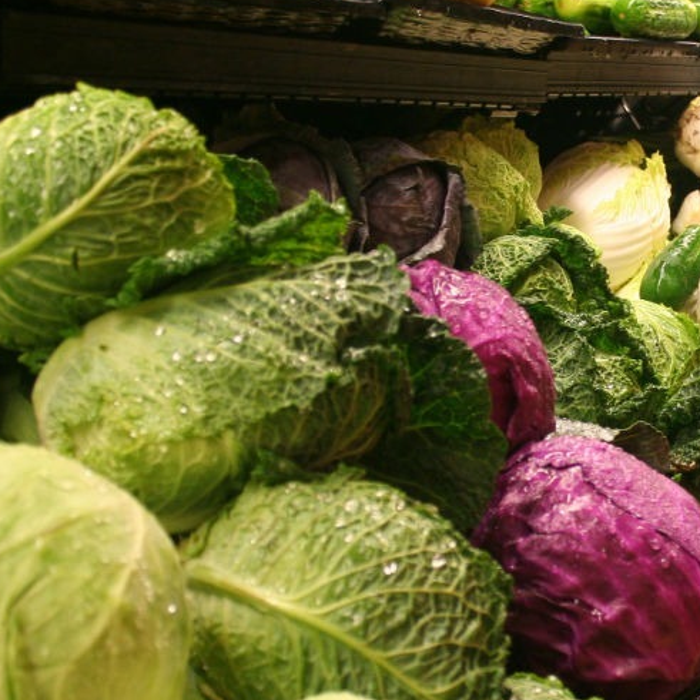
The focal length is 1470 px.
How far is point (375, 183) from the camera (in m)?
1.081
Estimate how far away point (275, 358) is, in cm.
68.1
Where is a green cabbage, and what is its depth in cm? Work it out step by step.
Position in the image: (274, 389)
Edges: (33, 389), (484, 389)
Apparent size = 484 - 33 = 451 px
Actual size: about 21.1 cm
Distance = focal length * actual size / apparent size = 1470 * 21.1 / 451 = 68.8 cm
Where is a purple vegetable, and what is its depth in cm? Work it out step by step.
Position in the image: (609, 570)
Edges: (519, 451), (690, 685)
Apparent size = sqrt((690 - 519)^2 + (685 - 451)^2) = 290 px
Actual size: about 16.2 cm
Distance = focal length * actual size / apparent size = 1470 * 16.2 / 290 = 82.1 cm
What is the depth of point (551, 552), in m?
0.820
